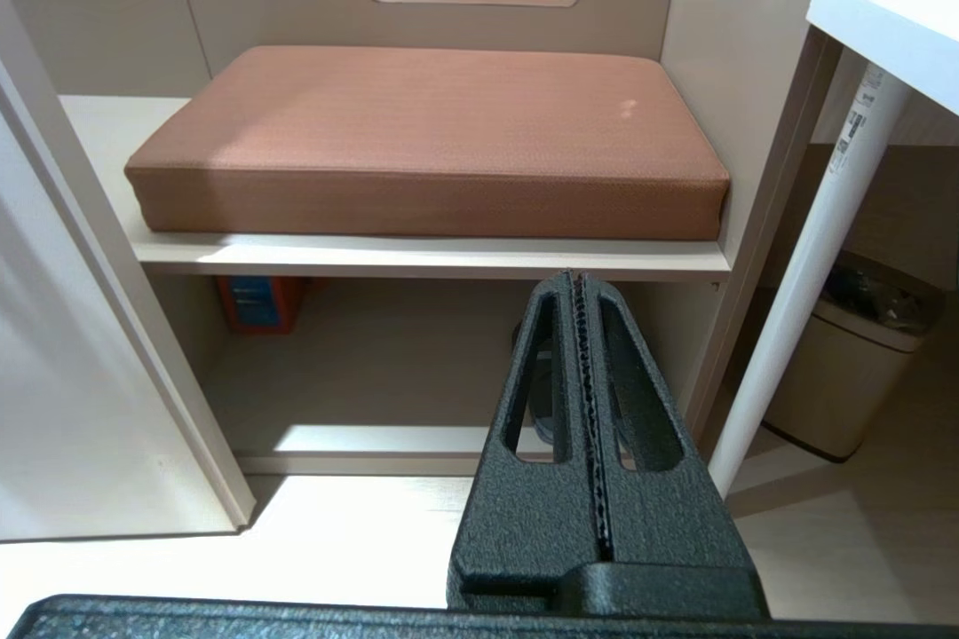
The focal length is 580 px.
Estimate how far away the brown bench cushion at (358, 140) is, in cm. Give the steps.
Physical size ≈ 64.5 cm
Opposite edges: (151, 137), (710, 147)
Apparent size = √((710 − 151)² + (147 − 137)²) = 559 px
Depth = focal length × physical size ÷ apparent size = 580 × 64.5 ÷ 559 = 66.9 cm
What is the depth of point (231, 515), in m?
0.790
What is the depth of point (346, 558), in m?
0.799
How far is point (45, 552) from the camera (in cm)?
79.4
